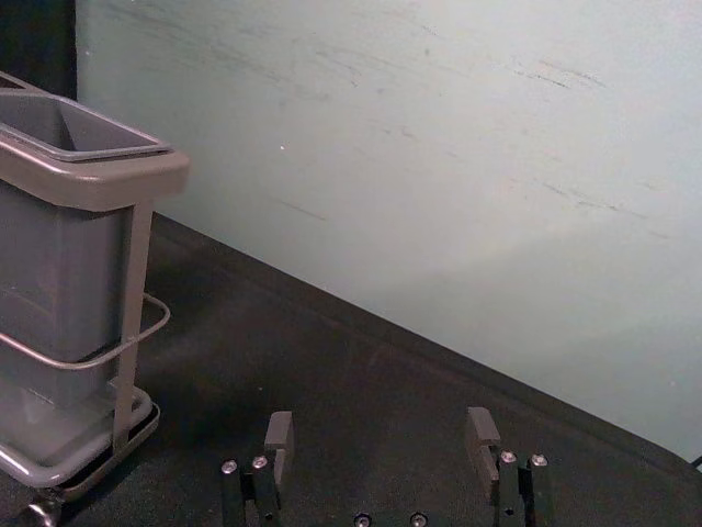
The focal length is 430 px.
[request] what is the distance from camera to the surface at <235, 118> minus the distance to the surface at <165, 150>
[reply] 56.0 centimetres
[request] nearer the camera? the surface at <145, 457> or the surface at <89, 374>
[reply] the surface at <89, 374>
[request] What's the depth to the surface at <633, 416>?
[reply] 71.0 centimetres
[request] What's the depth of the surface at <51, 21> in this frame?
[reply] 72.1 centimetres
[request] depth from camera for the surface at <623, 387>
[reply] 69.6 centimetres
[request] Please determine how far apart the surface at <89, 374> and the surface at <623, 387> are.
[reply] 76.8 centimetres
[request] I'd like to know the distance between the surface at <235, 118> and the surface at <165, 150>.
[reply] 60.8 centimetres
